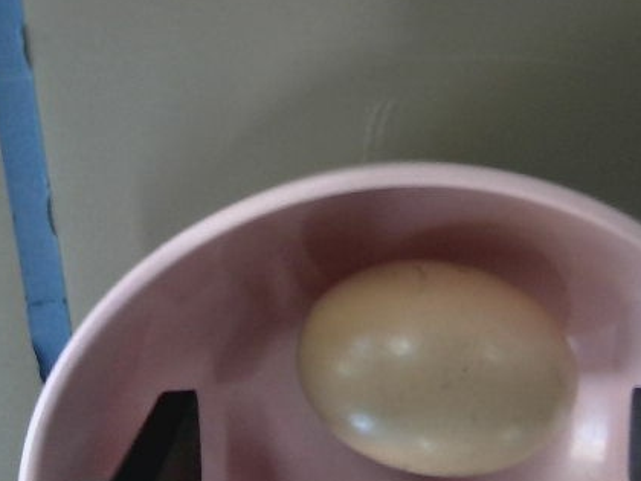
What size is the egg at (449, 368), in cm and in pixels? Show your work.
True size ≈ 5.7 cm
Edge pixels: (298, 368), (576, 368)
Size in pixels = 576 − 298 = 278 px
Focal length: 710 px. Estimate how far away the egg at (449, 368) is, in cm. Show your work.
Distance from the camera = focal length × true size ÷ size in pixels = 710 × 5.7 ÷ 278 = 14.6 cm
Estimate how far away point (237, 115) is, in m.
0.157
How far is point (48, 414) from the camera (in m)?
0.115
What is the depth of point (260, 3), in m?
0.154
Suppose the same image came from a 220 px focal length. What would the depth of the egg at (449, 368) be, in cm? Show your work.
Distance from the camera = focal length × true size ÷ size in pixels = 220 × 5.7 ÷ 278 = 4.5 cm
